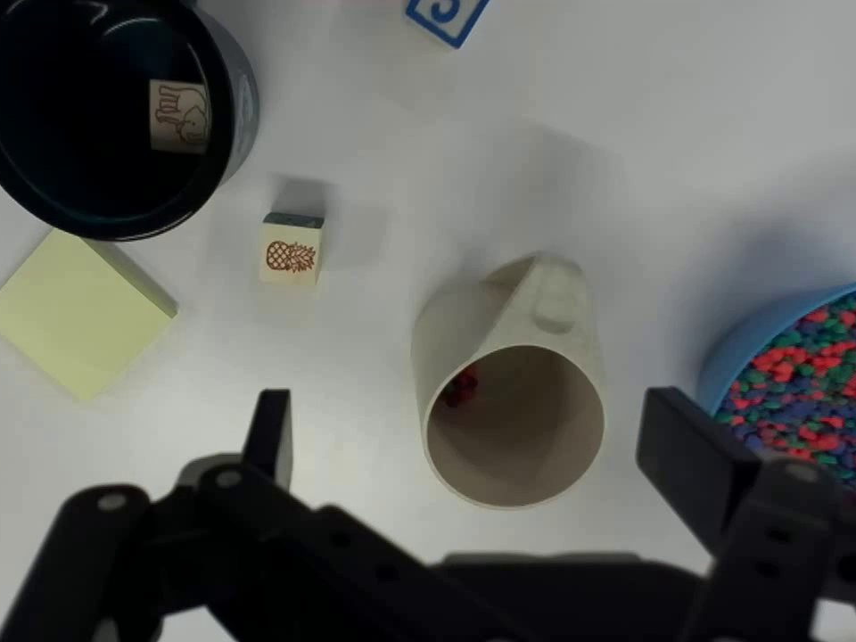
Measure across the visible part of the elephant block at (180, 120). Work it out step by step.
True span ≈ 3.2 cm
Opposite edges: (180, 82), (180, 152)
Span in the image = 152 − 82 = 70 px
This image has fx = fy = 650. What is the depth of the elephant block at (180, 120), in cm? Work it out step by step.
Distance from the camera = focal length × true span / span in the image = 650 × 3.2 / 70 = 29.7 cm
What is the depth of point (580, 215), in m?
0.348
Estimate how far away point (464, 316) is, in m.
0.312
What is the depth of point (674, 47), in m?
0.319
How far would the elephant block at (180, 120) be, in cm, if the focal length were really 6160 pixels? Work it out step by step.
Distance from the camera = focal length × true span / span in the image = 6160 × 3.2 / 70 = 281.6 cm
